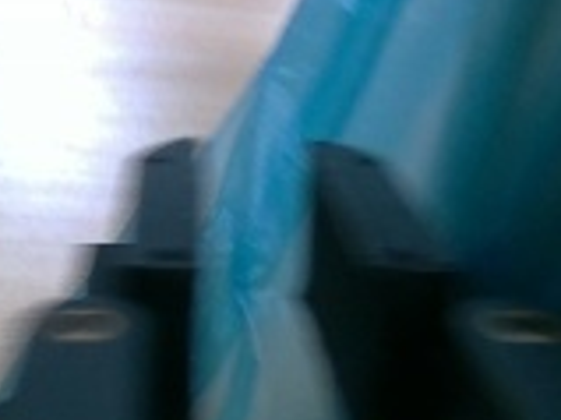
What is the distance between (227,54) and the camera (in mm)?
321

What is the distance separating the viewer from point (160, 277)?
0.077 m

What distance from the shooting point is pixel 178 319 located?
0.077 metres

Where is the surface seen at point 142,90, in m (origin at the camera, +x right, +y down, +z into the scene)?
(-0.052, -0.045, 0.279)

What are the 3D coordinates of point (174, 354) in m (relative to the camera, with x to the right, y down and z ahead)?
(-0.011, 0.015, 0.078)

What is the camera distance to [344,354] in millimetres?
87

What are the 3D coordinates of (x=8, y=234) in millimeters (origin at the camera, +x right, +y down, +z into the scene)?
(-74, 7, 202)

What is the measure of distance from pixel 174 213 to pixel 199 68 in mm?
226

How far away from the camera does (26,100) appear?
0.251 meters

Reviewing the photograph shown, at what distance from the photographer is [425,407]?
82 mm

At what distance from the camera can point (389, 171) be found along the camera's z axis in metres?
0.099

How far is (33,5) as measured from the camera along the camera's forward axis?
301 mm

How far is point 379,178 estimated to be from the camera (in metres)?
0.097
